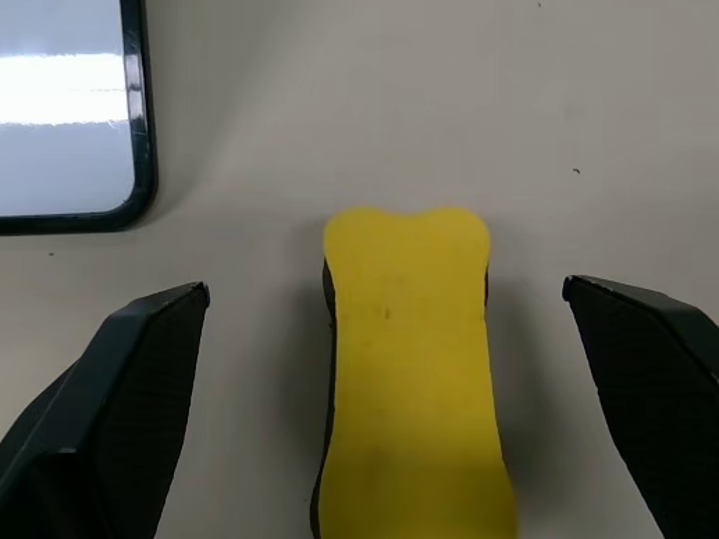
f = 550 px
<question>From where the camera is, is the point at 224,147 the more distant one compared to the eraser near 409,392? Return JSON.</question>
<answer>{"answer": true}</answer>
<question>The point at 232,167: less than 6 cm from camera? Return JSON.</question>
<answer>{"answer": false}</answer>
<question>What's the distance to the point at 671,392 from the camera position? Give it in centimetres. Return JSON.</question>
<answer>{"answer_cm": 7.6}</answer>
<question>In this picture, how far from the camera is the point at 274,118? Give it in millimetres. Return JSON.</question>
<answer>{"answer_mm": 140}</answer>
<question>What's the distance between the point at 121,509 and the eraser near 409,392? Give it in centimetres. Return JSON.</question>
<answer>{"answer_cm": 5.7}</answer>
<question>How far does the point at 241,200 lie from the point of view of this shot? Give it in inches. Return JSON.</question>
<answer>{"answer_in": 5.3}</answer>
